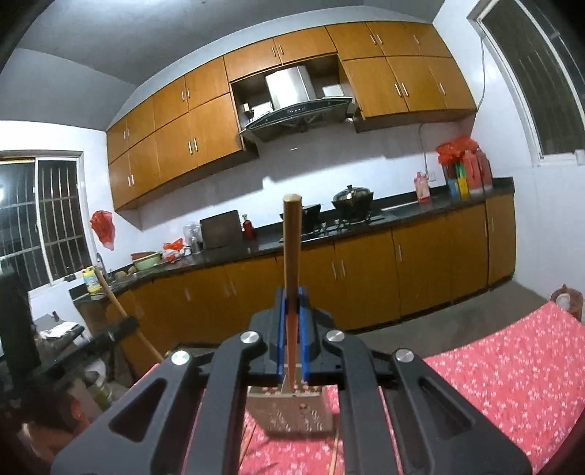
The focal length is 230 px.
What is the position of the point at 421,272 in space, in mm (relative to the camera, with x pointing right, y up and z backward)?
(876, -232, -1324)

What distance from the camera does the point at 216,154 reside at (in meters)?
1.589

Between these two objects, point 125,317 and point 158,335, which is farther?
point 158,335

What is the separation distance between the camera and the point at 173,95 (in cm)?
154.1

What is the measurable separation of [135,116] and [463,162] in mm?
3073

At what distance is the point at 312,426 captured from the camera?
0.876 ft

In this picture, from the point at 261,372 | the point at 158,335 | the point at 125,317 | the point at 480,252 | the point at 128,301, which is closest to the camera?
the point at 261,372

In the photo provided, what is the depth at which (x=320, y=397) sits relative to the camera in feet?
0.793

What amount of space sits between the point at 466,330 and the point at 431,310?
0.367 meters

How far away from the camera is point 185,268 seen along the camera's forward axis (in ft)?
5.153

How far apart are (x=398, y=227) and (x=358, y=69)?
49.00 inches

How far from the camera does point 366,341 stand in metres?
1.362

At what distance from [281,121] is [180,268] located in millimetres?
1337

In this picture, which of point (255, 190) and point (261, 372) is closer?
point (261, 372)

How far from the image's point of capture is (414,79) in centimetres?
124.6

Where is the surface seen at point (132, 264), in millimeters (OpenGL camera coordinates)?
(-1744, -289, -2014)

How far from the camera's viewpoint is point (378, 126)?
1623mm
